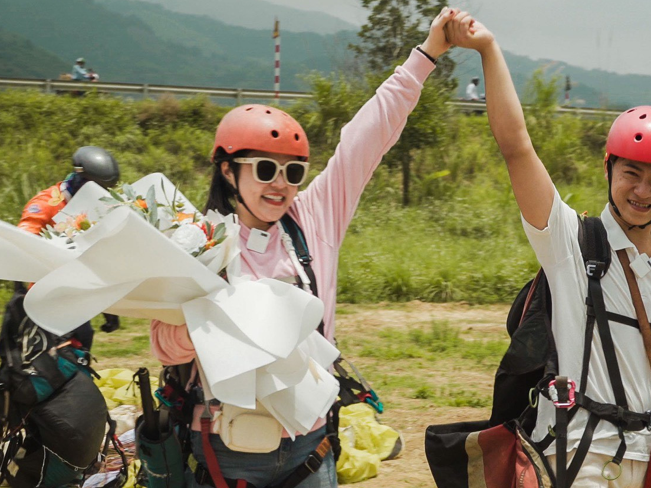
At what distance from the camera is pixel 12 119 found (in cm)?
2610

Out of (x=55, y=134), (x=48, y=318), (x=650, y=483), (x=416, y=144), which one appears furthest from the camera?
(x=55, y=134)

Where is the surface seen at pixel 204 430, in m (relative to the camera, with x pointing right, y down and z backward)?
(-0.33, 0.52, -2.75)

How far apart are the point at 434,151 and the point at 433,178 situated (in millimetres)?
2602

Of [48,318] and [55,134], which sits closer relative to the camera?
[48,318]

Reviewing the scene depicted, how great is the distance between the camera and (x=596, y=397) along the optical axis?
295 cm

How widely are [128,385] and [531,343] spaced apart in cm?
467

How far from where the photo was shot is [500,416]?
125 inches

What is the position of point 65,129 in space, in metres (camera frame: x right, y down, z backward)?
(-6.49, -2.86, -26.03)

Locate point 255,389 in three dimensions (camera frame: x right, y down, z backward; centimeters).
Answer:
(-18, 37, -255)

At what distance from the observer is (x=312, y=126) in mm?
23197

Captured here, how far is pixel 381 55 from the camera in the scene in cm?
2620

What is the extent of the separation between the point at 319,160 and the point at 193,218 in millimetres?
21784

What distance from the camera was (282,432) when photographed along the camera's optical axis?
2715mm

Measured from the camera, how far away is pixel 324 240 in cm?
305

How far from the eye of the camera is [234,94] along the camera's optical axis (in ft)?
94.2

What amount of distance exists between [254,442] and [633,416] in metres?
1.17

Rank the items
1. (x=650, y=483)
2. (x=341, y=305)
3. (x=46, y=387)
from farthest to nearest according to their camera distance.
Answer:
(x=341, y=305), (x=46, y=387), (x=650, y=483)

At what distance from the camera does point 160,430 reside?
276cm

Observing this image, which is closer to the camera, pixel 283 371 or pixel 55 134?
pixel 283 371

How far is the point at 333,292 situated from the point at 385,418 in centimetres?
503

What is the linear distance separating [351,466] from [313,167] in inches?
737

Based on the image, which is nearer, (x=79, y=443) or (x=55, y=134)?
(x=79, y=443)
